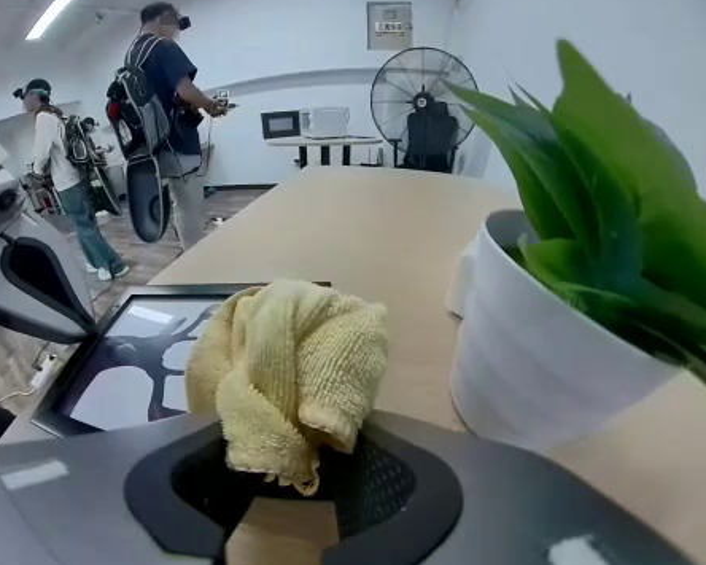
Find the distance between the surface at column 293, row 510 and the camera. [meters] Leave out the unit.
0.080

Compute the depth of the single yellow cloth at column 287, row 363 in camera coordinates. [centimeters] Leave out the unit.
7.2

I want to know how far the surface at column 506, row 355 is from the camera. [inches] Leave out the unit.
3.5

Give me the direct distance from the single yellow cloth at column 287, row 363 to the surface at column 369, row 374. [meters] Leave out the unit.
0.028

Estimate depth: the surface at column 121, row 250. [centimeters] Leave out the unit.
161.0

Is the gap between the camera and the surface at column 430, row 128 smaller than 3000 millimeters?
Yes.

